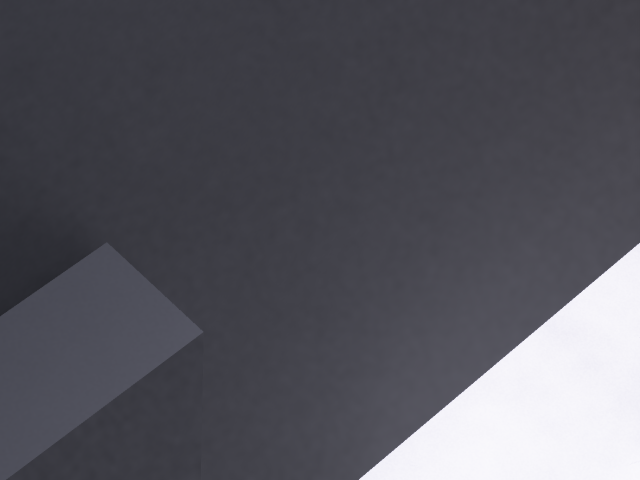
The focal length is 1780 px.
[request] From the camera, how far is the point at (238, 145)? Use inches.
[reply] 12.8
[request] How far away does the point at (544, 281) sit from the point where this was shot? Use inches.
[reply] 20.1
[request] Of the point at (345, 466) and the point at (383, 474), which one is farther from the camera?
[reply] point at (383, 474)
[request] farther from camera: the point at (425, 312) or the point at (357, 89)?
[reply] point at (425, 312)
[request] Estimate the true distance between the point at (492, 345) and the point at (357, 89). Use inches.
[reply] 7.2
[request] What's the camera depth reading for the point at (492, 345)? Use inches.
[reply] 20.2
